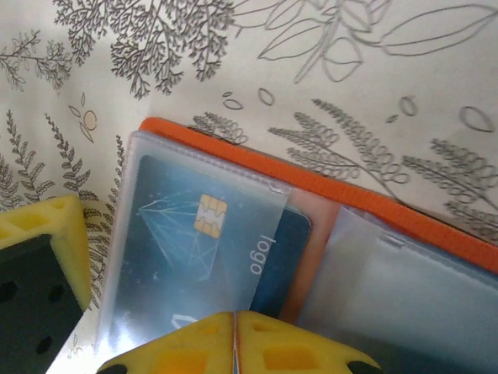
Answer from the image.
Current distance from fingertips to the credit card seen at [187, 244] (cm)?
Around 2.9 centimeters to the credit card seen at [187, 244].
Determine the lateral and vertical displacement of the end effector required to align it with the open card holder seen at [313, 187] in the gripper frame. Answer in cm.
The sideways and vertical offset from the gripper's axis to the open card holder seen at [313, 187] is 2.0 centimeters right and 4.0 centimeters up.
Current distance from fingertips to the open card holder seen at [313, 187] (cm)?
Around 4.5 centimeters to the open card holder seen at [313, 187].
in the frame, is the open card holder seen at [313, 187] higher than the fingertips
Yes.
